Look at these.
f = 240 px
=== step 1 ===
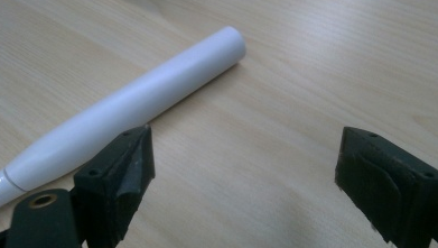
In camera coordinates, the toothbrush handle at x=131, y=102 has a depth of 14.3 cm.
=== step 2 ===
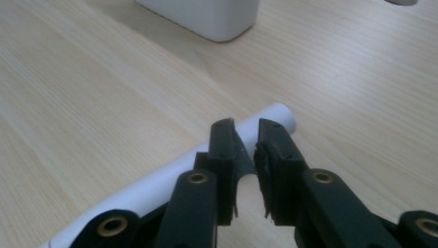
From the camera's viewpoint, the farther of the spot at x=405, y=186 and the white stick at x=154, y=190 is the spot at x=405, y=186.
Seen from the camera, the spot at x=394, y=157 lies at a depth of 17.1 cm.
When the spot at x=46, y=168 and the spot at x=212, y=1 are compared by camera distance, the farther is the spot at x=212, y=1.
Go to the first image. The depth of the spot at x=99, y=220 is 6.5 cm.
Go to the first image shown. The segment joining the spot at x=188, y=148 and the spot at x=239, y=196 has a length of 4.1 cm.
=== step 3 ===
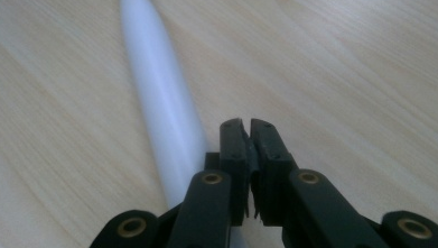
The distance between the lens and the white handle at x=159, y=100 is 12.5 cm.
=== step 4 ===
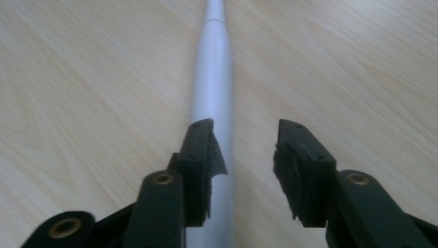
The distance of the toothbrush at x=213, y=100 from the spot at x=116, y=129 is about 6.7 cm.
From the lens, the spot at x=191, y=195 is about 7.4 cm away.
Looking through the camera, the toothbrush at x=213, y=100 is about 14.4 cm away.
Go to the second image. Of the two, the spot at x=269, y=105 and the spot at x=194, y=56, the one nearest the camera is the spot at x=269, y=105.
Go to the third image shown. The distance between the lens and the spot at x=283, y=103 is 14.2 cm.
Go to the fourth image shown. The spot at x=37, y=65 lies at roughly 17.4 cm from the camera.
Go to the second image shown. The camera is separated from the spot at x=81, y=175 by 16.0 cm.
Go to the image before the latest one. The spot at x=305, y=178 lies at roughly 7.1 cm from the camera.
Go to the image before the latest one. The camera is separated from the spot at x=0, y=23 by 15.1 cm.
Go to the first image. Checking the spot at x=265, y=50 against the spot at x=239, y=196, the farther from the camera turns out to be the spot at x=265, y=50.
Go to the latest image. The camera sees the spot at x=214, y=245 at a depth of 10.3 cm.
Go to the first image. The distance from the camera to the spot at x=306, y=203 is 13.5 cm.
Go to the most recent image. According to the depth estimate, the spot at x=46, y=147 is 15.6 cm from the camera.
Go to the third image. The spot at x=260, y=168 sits 7.9 cm from the camera.
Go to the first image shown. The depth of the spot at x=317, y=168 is 14.7 cm.
